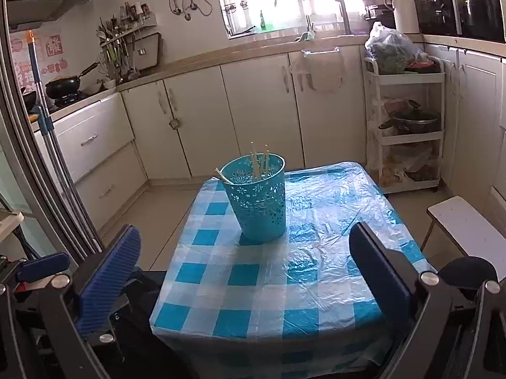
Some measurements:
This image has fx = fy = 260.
Relative to the camera, the mop handle sits at a depth of 564 millimeters.
Side to side, the width of the teal perforated basket is about 112 millimeters.
The overall length of the teal perforated basket works out to 196 millimeters.
As for the white shelf cart and the teal perforated basket, the farther away is the white shelf cart.
The depth at the blue-and-white checked cloth is 432 millimeters.
